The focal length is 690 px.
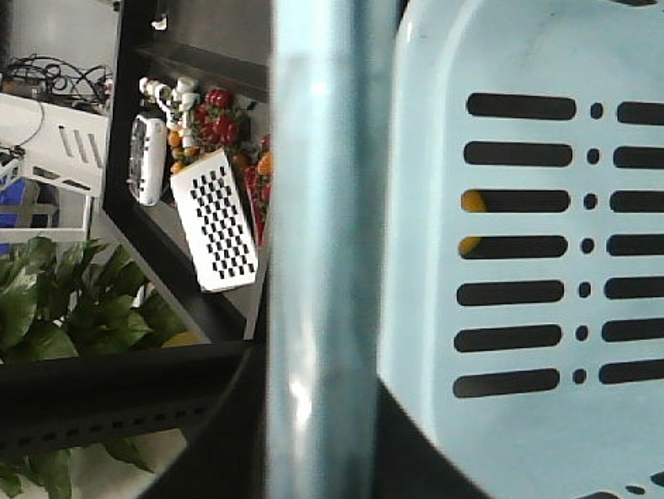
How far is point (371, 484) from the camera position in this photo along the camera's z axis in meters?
0.08

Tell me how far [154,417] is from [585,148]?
0.66 m

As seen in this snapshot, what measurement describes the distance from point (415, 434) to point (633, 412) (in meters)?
0.23

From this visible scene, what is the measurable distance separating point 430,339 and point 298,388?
0.587 ft

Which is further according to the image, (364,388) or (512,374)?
(512,374)

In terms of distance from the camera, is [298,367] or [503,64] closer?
[298,367]

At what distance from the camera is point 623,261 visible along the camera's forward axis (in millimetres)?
282

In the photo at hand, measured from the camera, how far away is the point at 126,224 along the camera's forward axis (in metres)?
1.42

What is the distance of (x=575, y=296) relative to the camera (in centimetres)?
27.7

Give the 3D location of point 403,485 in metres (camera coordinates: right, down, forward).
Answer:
(0.008, 0.026, 0.078)

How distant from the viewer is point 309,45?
71 mm

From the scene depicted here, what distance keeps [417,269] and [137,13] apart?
1296 mm

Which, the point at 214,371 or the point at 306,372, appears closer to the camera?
the point at 306,372

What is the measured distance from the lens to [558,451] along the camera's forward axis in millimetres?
277

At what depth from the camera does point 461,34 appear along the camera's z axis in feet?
0.78

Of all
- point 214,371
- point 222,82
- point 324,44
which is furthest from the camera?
point 222,82

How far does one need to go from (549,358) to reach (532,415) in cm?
2.3

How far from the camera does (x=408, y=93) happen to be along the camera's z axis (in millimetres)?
240

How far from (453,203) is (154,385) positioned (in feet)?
2.12

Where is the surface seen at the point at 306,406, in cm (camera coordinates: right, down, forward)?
(-0.3, 1.9, 8.5)

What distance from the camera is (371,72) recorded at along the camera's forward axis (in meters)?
0.07

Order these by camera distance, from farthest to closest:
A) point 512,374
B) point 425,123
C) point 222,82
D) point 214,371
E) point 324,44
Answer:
1. point 222,82
2. point 214,371
3. point 512,374
4. point 425,123
5. point 324,44

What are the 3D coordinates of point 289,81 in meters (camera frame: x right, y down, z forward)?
(-0.004, -0.018, 0.072)
